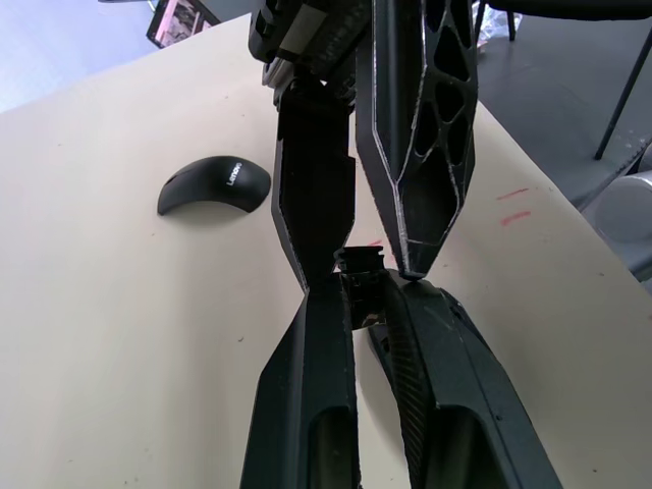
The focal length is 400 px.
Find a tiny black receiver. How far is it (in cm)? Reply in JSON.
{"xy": [360, 267], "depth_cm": 10.2}
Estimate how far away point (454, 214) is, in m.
0.085
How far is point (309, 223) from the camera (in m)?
0.134
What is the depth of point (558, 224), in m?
0.258
